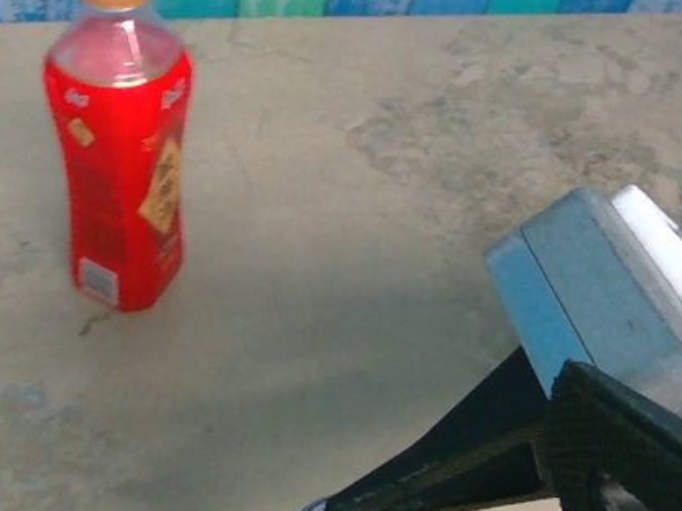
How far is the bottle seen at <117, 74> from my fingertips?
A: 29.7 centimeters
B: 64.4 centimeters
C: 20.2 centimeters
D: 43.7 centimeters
C
